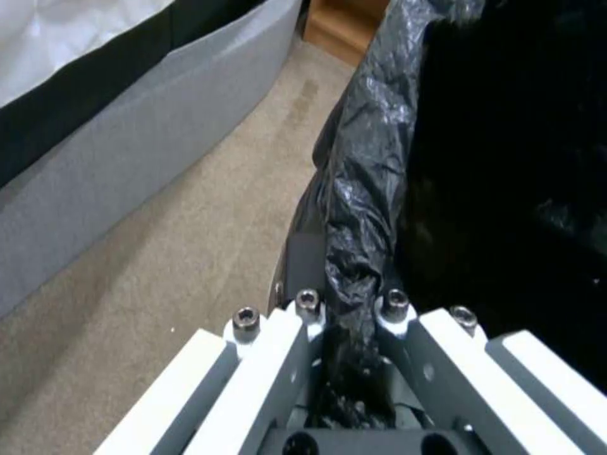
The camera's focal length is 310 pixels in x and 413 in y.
<question>How far away from the viewer does the spot at 79,366 sit?
A: 16.2 inches B: 121.7 inches C: 62.2 inches D: 31.8 inches</question>
<answer>A: 16.2 inches</answer>
<question>nearer the camera? the spot at 283,73 or the spot at 92,95
A: the spot at 283,73 B: the spot at 92,95</question>
<answer>B: the spot at 92,95</answer>
<question>How far away from the viewer does the spot at 250,234 sit?
A: 24.1 inches B: 14.3 inches</question>
<answer>A: 24.1 inches</answer>
<question>How far away does the spot at 353,135 sit from the point where this was shot?
A: 1.6 inches B: 2.7 inches C: 4.6 inches D: 0.9 inches</question>
<answer>C: 4.6 inches</answer>
<question>Please report the distance between the lens and the spot at 140,97.
A: 12.1 inches B: 18.0 inches</question>
<answer>B: 18.0 inches</answer>
<question>distance camera the spot at 121,293
A: 18.8 inches B: 13.4 inches</question>
<answer>A: 18.8 inches</answer>
